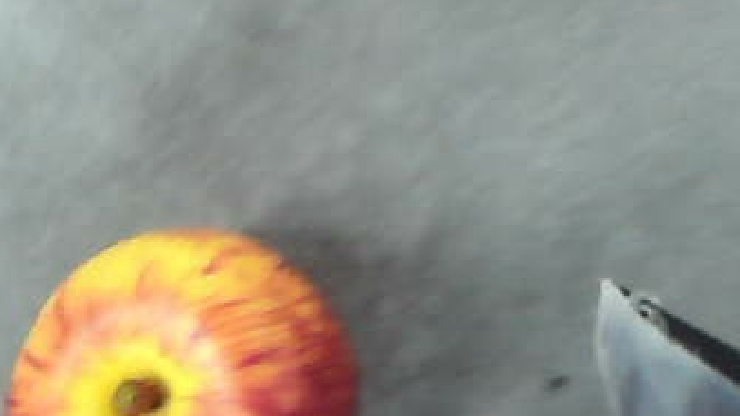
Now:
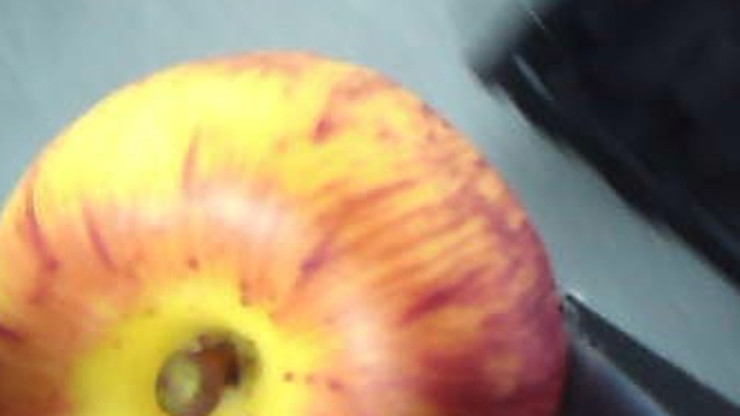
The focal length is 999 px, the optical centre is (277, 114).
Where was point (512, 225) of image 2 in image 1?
moved
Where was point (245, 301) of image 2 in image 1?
moved
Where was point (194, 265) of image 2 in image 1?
moved
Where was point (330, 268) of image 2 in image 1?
moved
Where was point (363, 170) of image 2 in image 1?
moved
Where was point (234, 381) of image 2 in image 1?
moved
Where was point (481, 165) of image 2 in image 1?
moved
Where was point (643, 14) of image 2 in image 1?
out of view
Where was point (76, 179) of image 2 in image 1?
moved
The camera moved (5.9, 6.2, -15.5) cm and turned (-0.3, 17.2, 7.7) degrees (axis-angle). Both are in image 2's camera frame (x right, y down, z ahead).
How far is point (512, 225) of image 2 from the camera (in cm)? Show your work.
Same point in image 1: it moved, so can't triangulate
Estimated depth ≈ 10.5 cm
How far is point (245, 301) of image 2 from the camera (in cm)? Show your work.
Same point in image 1: it moved, so can't triangulate
Estimated depth ≈ 9.9 cm
